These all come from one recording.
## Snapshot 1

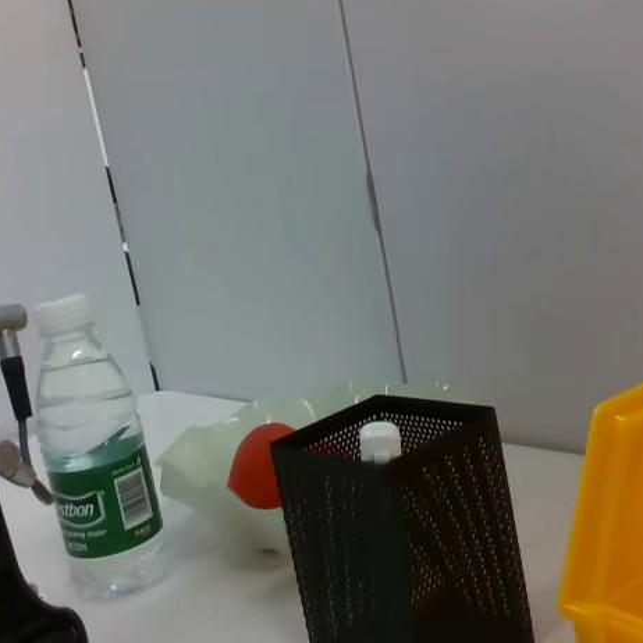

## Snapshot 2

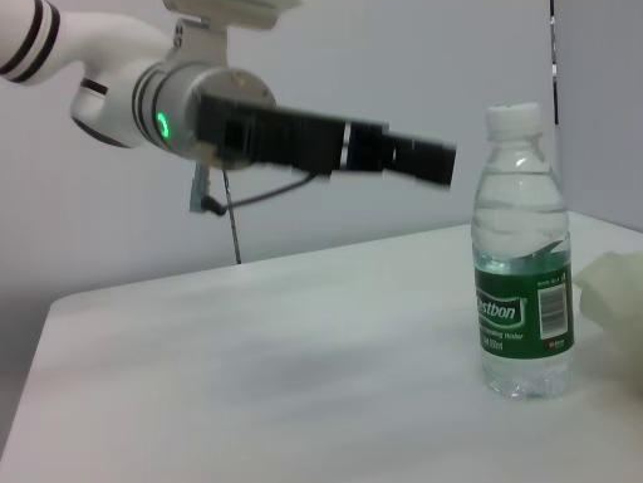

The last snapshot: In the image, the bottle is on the right.
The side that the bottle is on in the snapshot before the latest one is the left.
